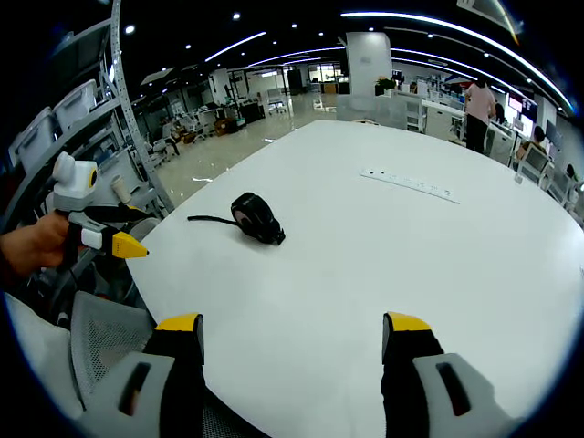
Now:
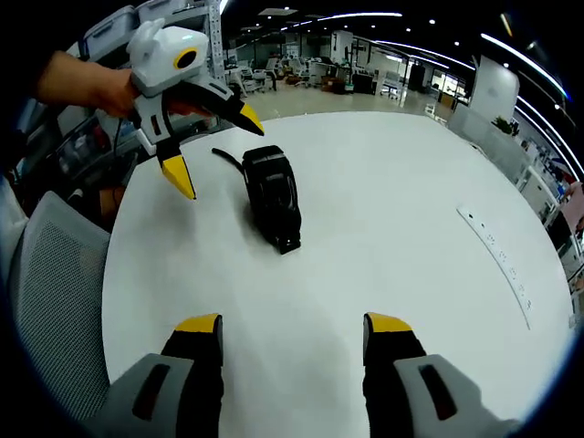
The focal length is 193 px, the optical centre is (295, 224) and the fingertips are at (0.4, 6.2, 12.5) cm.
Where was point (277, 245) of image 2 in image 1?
[275, 241]
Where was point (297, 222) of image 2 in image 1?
[278, 225]
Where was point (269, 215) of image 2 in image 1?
[264, 227]
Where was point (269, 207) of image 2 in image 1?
[263, 224]
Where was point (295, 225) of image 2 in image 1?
[277, 227]
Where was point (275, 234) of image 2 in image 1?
[271, 236]
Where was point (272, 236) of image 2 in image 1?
[270, 238]
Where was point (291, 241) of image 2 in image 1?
[280, 236]
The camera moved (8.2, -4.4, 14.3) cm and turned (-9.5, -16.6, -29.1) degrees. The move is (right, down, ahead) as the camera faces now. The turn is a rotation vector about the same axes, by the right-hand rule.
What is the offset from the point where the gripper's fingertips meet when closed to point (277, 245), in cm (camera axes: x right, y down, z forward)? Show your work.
Same point in image 1: (275, 241)
Lens distortion: small
Without the rotation = (275, 241) rotated by (9.5, 16.6, 29.1) degrees = (331, 212)
Shift in x = 331 - 277 = 54 px
Pixels from centre = 331 - 295 = 36 px
Depth = (focal length * move right - pixels from centre * move ahead) / shift = (193 * 8.2 - 36 * 14.3) / 54 = (1582.6 - 514.8) / 54 = 1067.8 / 54 = 19.8 cm
Right of the camera = (x - centre x) * depth / focal length = (277 - 295) * 19.8 / 193 = -1.8 cm
Down from the camera = (y - centre y) * depth / focal length = (245 - 224) * 19.8 / 193 = 2.2 cm
Offset = (right, down, depth) - fingertips = (-1.8, 2.2, 19.8) - (0.4, 6.2, 12.5) = (-2.2, -4.0, 7.3) cm
If I closed now, would that point be between the fingertips? no
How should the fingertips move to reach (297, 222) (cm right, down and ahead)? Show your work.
Same point in image 1: (278, 225)
Lens distortion: small
Without the rotation = (278, 225) rotated by (9.5, 16.6, 29.1) degrees = (342, 199)
Shift in x = 342 - 297 = 45 px
Pixels from centre = 342 - 295 = 47 px
Depth = (focal length * move right - pixels from centre * move ahead) / shift = (193 * 8.2 - 47 * 14.3) / 45 = (1582.6 - 672.1) / 45 = 910.5 / 45 = 20.2 cm
Right of the camera = (x - centre x) * depth / focal length = (297 - 295) * 20.2 / 193 = 0.2 cm
Down from the camera = (y - centre y) * depth / focal length = (222 - 224) * 20.2 / 193 = -0.2 cm
Offset = (right, down, depth) - fingertips = (0.2, -0.2, 20.2) - (0.4, 6.2, 12.5) = (-0.2, -6.4, 7.7) cm
If I closed now, would that point be between the fingertips? no
